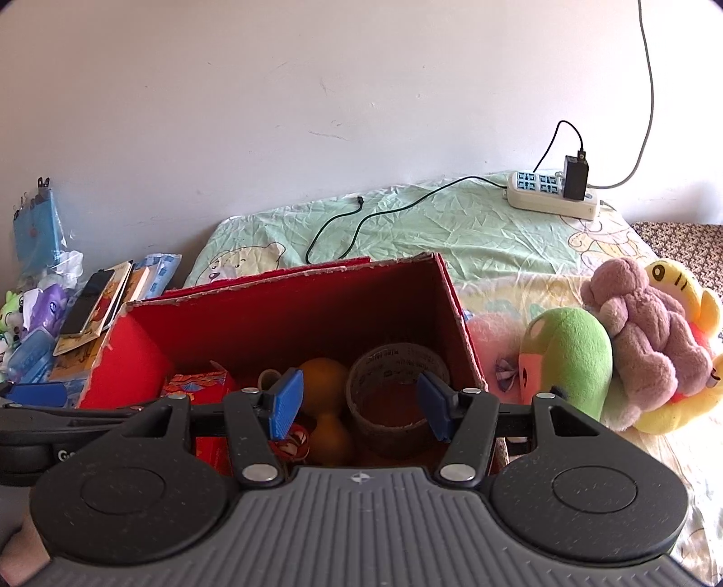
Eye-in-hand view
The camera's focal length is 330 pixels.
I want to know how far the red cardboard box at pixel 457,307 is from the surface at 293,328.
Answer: Approx. 13.4 cm.
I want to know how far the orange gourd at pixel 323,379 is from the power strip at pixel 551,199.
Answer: Approx. 44.1 cm.
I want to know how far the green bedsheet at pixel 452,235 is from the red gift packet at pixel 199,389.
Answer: Approx. 37.7 cm.
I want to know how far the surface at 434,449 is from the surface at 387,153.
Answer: Approx. 49.3 cm.
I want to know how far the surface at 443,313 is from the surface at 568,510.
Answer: Approx. 18.3 cm.
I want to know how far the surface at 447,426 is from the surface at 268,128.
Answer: Approx. 55.1 cm.
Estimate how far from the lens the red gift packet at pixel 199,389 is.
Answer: Approx. 25.4 cm.
